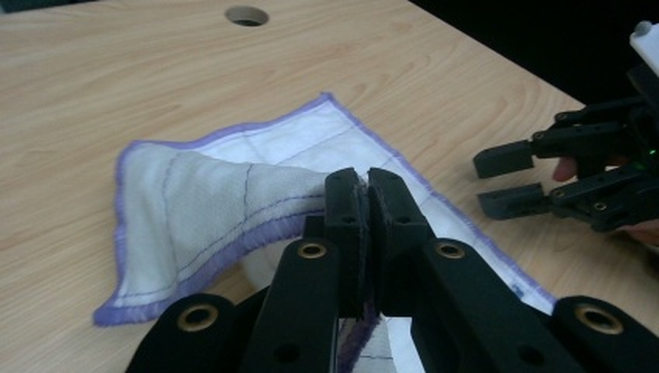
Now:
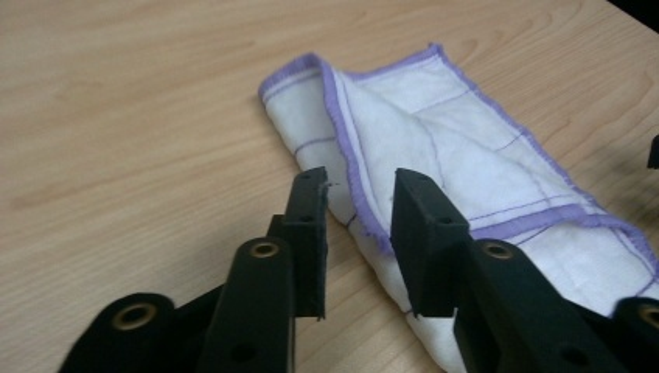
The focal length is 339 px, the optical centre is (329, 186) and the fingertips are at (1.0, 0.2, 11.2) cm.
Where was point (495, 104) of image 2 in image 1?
[374, 135]
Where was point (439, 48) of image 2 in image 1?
[329, 96]
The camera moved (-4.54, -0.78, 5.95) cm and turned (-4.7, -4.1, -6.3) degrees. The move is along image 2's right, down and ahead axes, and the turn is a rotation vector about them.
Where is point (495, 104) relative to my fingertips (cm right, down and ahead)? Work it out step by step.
Match in image 1: (374, 135)
Lens distortion: small
With the camera's turn undone = (374, 135) rotated by (4.7, 4.1, 6.3) degrees = (407, 112)
Disparity in x = 407 - 495 = -88 px
Pixels from centre = 407 - 329 = 78 px
Depth = (focal length × move right - pixels from centre × move ahead) / disparity = (339 × (-4.54) - 78 × 5.95) / (-88) = (-1539.06 - 464.1) / (-88) = -2003.16 / (-88) = 22.8 cm
Right of the camera = (x - centre x) × depth / focal length = (495 - 329) × 22.8 / 339 = 11.2 cm
Down from the camera = (y - centre y) × depth / focal length = (104 - 186) × 22.8 / 339 = -5.5 cm
From the fingertips = (right, down, depth) - fingertips = (11.2, -5.5, 22.8) - (1.0, 0.2, 11.2) = (10.2, -5.7, 11.6) cm
Would closing now pinch that exact spot? no
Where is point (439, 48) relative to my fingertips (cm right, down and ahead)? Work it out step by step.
Match in image 1: (329, 96)
Lens distortion: small
With the camera's turn undone = (329, 96) rotated by (4.7, 4.1, 6.3) degrees = (365, 67)
Disparity in x = 365 - 439 = -74 px
Pixels from centre = 365 - 329 = 36 px
Depth = (focal length × move right - pixels from centre × move ahead) / disparity = (339 × (-4.54) - 36 × 5.95) / (-74) = (-1539.06 - 214.2) / (-74) = -1753.26 / (-74) = 23.7 cm
Right of the camera = (x - centre x) × depth / focal length = (439 - 329) × 23.7 / 339 = 7.7 cm
Down from the camera = (y - centre y) × depth / focal length = (48 - 186) × 23.7 / 339 = -9.6 cm
From the fingertips = (right, down, depth) - fingertips = (7.7, -9.6, 23.7) - (1.0, 0.2, 11.2) = (6.7, -9.8, 12.5) cm
Would closing now pinch that exact spot? no
